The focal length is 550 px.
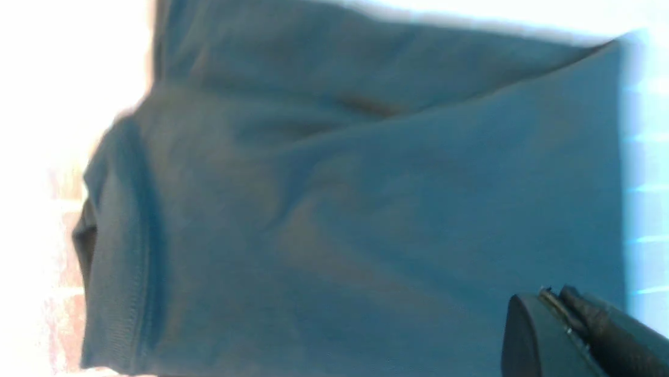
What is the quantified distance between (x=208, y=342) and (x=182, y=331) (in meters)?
0.013

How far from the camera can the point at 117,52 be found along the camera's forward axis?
0.264m

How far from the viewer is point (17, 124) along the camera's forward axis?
0.248 metres

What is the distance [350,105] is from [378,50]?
0.038 m

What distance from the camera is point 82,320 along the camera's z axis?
0.845ft

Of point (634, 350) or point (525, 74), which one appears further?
point (525, 74)

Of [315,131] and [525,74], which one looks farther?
[525,74]

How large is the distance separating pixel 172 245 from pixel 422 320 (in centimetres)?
14.1

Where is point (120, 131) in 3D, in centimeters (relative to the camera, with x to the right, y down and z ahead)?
(-10.2, -2.7, 26.5)

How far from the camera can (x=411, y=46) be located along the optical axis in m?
0.318

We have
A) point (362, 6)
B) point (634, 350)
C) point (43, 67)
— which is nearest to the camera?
point (634, 350)

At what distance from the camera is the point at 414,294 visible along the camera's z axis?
30.2 cm

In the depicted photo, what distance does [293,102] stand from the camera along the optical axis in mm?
286

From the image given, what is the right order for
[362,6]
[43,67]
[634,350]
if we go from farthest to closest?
[362,6]
[43,67]
[634,350]

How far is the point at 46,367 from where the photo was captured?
0.251 metres

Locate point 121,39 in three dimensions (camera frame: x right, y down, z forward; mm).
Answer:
(-101, -71, 265)

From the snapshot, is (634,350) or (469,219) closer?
(634,350)

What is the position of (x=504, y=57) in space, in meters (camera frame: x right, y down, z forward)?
(0.105, -0.081, 0.340)

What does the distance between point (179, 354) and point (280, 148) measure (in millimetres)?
111

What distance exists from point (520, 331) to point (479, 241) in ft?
0.726

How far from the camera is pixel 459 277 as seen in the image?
1.030 feet

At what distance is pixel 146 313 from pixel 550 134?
25.5 centimetres

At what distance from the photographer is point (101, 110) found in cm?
26.2
